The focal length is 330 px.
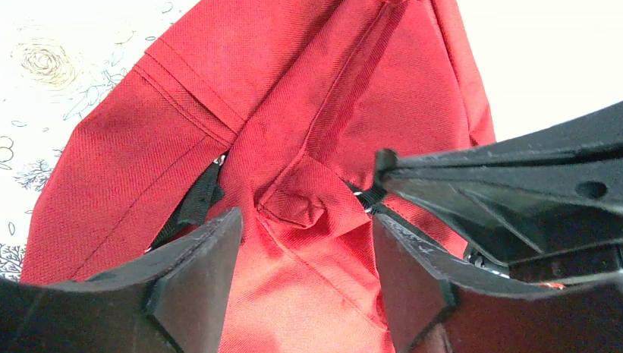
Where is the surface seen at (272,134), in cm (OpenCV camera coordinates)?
(-2.2, -2.3, 18.1)

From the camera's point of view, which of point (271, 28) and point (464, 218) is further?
point (271, 28)

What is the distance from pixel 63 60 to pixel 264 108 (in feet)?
0.37

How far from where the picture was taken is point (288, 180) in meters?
0.17

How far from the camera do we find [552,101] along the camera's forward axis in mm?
624

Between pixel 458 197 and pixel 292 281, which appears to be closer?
pixel 458 197

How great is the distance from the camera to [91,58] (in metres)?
0.18

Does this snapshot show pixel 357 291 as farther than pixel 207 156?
Yes

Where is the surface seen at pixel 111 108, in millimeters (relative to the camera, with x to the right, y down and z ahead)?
(-98, -33, 158)

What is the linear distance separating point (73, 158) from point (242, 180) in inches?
3.02

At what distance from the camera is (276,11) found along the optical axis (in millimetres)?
189

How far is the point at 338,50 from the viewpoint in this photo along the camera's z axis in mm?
202

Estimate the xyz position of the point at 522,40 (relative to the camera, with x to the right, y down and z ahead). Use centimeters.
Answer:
(32.5, -20.9, 50.0)

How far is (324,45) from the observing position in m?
0.20

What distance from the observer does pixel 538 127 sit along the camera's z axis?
0.61 metres

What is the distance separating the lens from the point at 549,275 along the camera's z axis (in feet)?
0.48

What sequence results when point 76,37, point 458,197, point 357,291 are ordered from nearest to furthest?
point 458,197 → point 76,37 → point 357,291

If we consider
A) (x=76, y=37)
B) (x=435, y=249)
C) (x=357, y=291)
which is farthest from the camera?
(x=357, y=291)

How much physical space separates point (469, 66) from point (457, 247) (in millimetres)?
171

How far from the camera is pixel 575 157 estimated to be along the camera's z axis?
0.13 m

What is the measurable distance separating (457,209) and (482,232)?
2.1 cm

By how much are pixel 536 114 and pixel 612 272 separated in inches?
22.43

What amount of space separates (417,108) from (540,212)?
93mm
